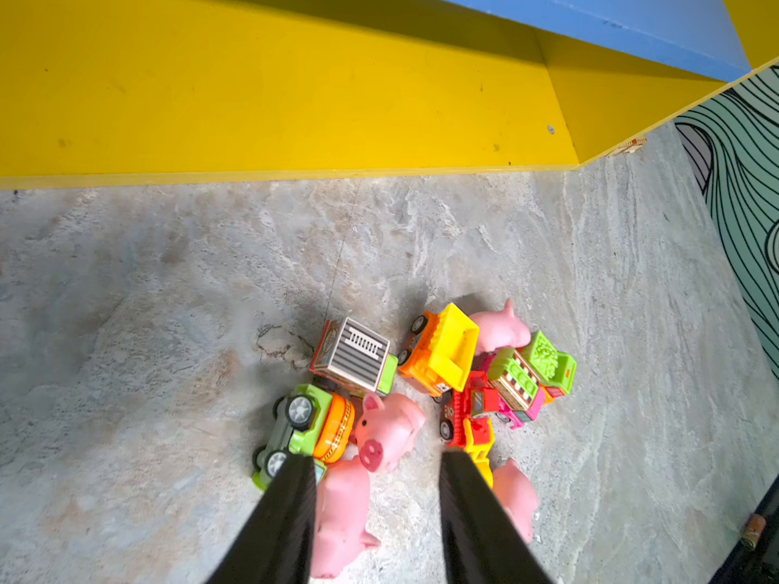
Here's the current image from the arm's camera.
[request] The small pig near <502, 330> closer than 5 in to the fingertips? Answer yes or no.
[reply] no
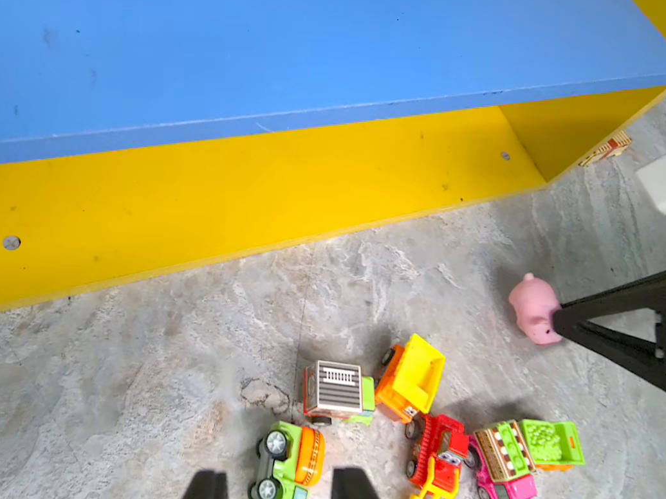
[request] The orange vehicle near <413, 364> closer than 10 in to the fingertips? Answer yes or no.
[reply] yes
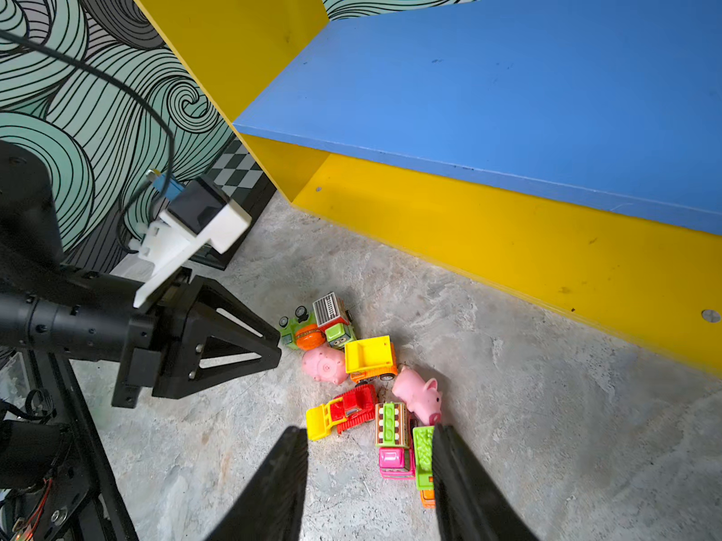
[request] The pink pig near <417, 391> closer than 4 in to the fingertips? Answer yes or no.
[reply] no
